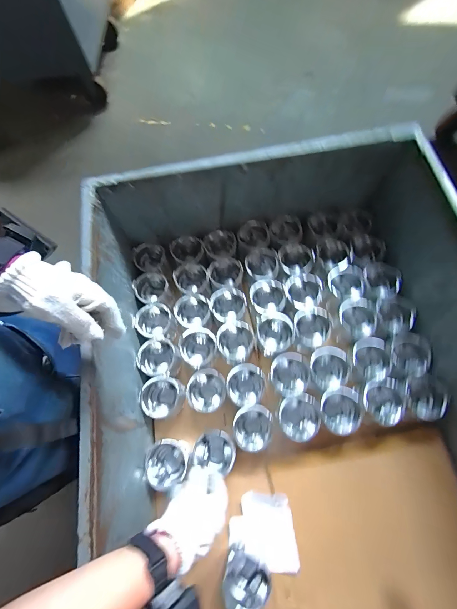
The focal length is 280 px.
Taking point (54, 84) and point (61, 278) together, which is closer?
point (61, 278)

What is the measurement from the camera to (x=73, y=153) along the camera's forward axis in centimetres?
192.6

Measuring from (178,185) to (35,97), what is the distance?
192.7cm

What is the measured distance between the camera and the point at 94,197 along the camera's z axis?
0.571 m

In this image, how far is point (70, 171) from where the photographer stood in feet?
6.491

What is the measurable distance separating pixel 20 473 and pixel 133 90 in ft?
7.184

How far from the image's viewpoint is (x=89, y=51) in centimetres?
159.4

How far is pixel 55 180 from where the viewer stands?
199.8 centimetres

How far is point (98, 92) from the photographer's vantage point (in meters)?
1.693

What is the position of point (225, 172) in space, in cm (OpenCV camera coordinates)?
(-0.6, -29.0, 60.6)

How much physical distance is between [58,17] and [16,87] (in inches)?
20.12

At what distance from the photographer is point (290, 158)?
60.0cm

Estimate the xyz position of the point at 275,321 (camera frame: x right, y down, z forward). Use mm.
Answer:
(116, 41, 687)

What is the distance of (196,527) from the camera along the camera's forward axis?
374 mm

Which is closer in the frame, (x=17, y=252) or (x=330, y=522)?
(x=17, y=252)

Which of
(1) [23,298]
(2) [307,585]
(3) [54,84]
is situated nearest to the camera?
(1) [23,298]

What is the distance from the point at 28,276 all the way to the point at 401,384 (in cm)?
70.4

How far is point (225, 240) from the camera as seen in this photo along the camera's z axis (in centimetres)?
80.8

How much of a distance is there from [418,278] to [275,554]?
2.272ft

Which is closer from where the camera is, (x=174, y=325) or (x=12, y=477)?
(x=12, y=477)

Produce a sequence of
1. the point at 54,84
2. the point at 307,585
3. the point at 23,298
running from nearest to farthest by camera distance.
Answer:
the point at 23,298, the point at 307,585, the point at 54,84

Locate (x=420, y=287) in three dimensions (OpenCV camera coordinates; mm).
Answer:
(449, -39, 645)

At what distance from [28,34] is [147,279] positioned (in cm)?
194.5
